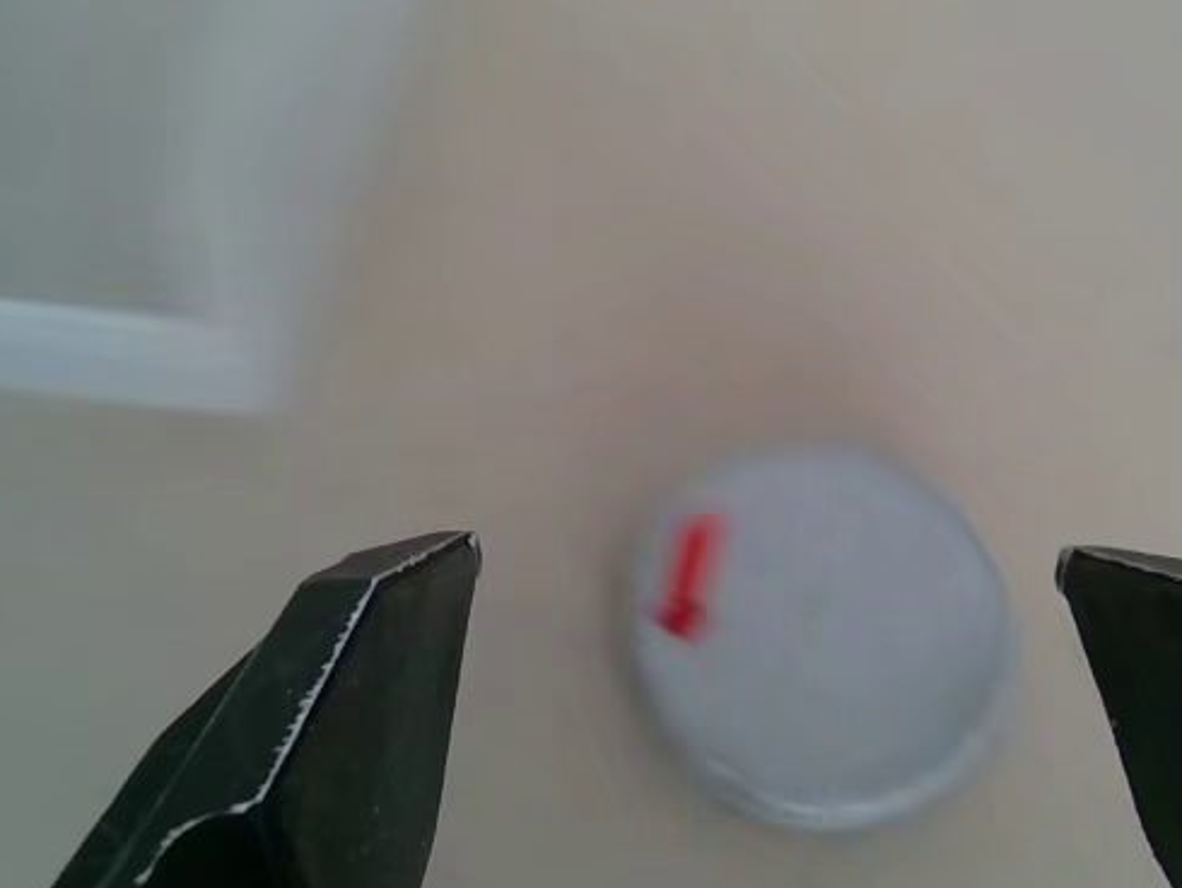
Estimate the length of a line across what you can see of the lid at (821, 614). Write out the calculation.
True size ≈ 5.8 cm
Edge pixels: (821, 445), (821, 828)
Apparent size = 828 - 445 = 383 px
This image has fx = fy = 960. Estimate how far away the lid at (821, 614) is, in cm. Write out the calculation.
Depth = focal length * true size / apparent size = 960 * 5.8 / 383 = 14.5 cm
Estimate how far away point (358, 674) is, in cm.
7.0
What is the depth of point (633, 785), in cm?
12.4
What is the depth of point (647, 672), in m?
0.133
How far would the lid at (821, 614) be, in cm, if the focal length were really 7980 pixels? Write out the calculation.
Depth = focal length * true size / apparent size = 7980 * 5.8 / 383 = 120.8 cm
